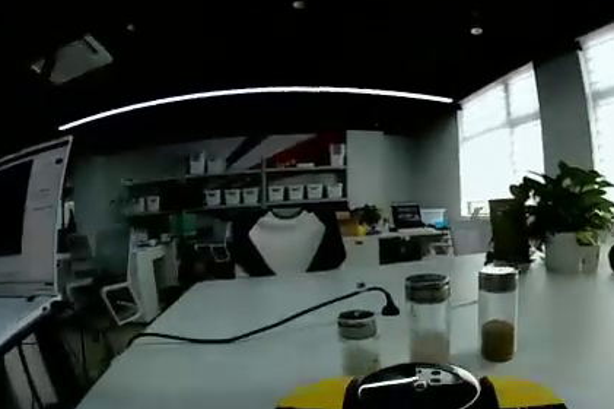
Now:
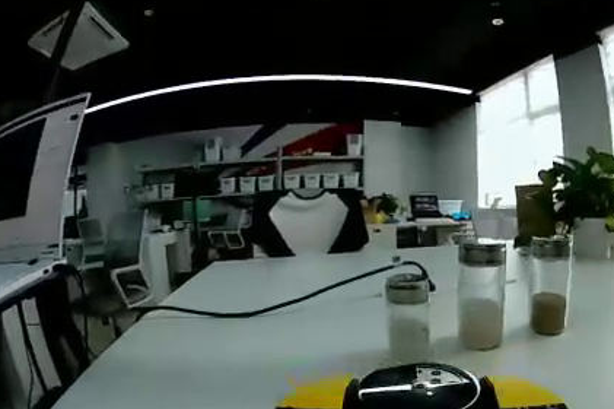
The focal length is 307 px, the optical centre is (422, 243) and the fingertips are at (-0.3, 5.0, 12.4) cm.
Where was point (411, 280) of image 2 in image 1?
[358, 317]
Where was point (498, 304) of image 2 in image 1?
[444, 336]
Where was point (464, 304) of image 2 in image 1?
[413, 336]
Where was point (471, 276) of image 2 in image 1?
[420, 311]
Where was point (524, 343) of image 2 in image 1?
[478, 368]
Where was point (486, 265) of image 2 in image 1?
[431, 302]
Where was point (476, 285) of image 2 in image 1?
[424, 319]
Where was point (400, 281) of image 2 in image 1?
[348, 318]
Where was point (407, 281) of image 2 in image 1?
[355, 318]
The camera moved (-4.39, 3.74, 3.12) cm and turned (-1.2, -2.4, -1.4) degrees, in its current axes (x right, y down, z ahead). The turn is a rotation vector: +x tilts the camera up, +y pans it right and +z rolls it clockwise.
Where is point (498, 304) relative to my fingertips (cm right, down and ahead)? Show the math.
Match in image 1: (444, 336)
Lens distortion: small
With the camera's turn undone = (444, 336) rotated by (1.2, 2.4, 1.4) degrees = (455, 330)
Parallax in x = 455 − 498 = -43 px
Pixels from centre = 455 − 422 = 33 px
Depth = (focal length × move right − pixels from centre × move ahead) ÷ parallax = (307 × (-4.39) − 33 × 3.12) ÷ (-43) = (-1347.73 − 102.96) ÷ (-43) = -1450.69 ÷ (-43) = 33.7 cm
Right of the camera ≈ 8.5 cm
Down from the camera ≈ 6.9 cm
Offset = (right, down, depth) − fingertips = (8.5, 6.9, 33.7) − (-0.3, 5.0, 12.4) = (8.8, 1.9, 21.3) cm
Between the fingers? no
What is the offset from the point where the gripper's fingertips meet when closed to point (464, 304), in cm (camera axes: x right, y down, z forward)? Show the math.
Match in image 1: (413, 336)
Lens distortion: small
With the camera's turn undone = (413, 336) rotated by (1.2, 2.4, 1.4) degrees = (424, 329)
Parallax in x = 424 − 464 = -40 px
Pixels from centre = 424 − 422 = 2 px
Depth = (focal length × move right − pixels from centre × move ahead) ÷ parallax = (307 × (-4.39) − 2 × 3.12) ÷ (-40) = (-1347.73 − 6.24) ÷ (-40) = -1353.97 ÷ (-40) = 33.8 cm
Right of the camera = (x − centre x) × depth ÷ focal length = (464 − 422) × 33.8 ÷ 307 = 4.6 cm
Down from the camera = (y − centre y) × depth ÷ focal length = (304 − 243) × 33.8 ÷ 307 = 6.7 cm
Offset = (right, down, depth) − fingertips = (4.6, 6.7, 33.8) − (-0.3, 5.0, 12.4) = (4.9, 1.7, 21.4) cm
Between the fingers? no
